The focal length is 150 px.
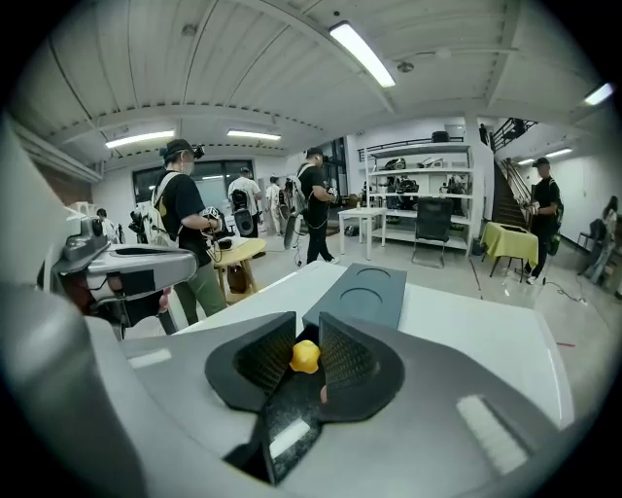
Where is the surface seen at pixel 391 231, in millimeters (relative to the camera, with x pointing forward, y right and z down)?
(3011, 1809, -246)

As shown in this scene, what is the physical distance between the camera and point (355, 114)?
265.7cm

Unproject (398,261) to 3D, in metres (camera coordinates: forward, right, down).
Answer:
(2.145, 1.439, 0.292)

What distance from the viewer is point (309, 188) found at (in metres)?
1.56

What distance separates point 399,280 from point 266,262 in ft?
8.45

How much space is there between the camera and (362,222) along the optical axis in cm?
323.4

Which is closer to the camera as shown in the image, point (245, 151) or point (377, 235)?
point (377, 235)

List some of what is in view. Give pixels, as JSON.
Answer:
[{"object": "yellow handle", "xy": [305, 358]}]

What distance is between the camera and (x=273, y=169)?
4.84m

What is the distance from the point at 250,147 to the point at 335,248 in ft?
13.91

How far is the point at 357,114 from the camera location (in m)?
2.65

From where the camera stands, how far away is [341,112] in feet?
8.48

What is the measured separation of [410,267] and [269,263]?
7.665 ft

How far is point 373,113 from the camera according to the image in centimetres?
257.1

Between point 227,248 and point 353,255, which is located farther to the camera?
point 353,255

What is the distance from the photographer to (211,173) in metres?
4.01

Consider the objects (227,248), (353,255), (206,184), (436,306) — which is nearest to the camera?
(436,306)

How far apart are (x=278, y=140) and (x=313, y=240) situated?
3.85 metres
